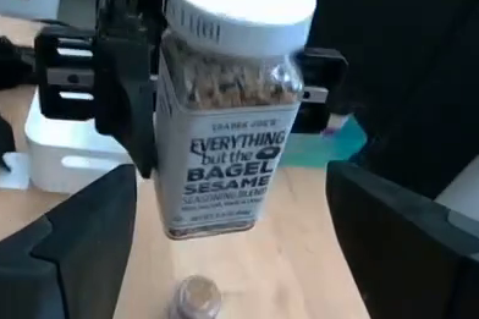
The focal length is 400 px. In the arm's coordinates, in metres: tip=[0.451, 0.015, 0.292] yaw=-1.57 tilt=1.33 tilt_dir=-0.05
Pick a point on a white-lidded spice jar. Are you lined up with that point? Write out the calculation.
White-lidded spice jar: at (240, 11)
Going straight down, the gripper lands: below the image
Gap right in the image ≈ -0.005 m
Gap up in the image ≈ 0.030 m
Image right, in the arm's axes = (cos(yaw), sin(yaw)) = (cos(-1.57), sin(-1.57)) = (0.001, -1.000)
Image up, in the arm's axes = (-sin(yaw), cos(yaw)) = (1.000, 0.001)
Move = gap right × image right + gap up × image up = -0.005 × (0.001, -1.000) + 0.030 × (1.000, 0.001) = (0.030, 0.005) m
Goal = tip + move = (0.451, 0.015) + (0.030, 0.005) = (0.481, 0.020) m
Length of the move = √(0.030² + 0.005²) = 0.030 m
Lined up (within 0.02 m)? 0.030 ≥ 0.02, so no
